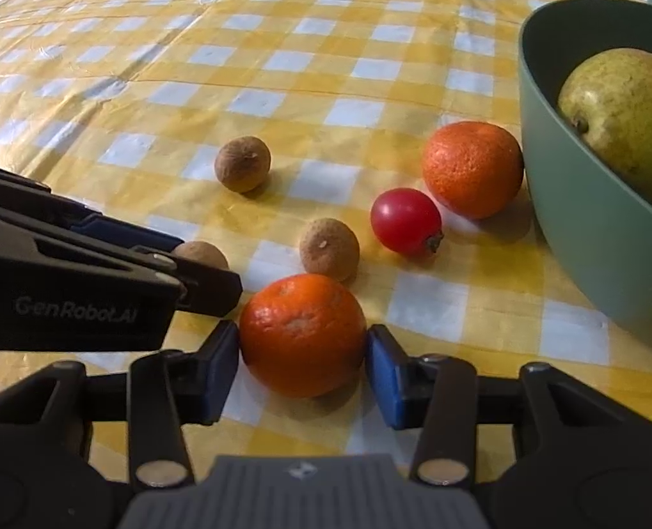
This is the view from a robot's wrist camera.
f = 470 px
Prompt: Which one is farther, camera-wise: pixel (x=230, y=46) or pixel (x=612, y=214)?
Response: pixel (x=230, y=46)

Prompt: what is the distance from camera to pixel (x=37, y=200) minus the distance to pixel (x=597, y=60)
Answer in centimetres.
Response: 2.4 centimetres

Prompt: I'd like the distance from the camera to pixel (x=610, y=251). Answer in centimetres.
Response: 13.2 centimetres

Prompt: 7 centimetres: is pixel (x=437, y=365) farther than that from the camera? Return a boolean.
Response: true

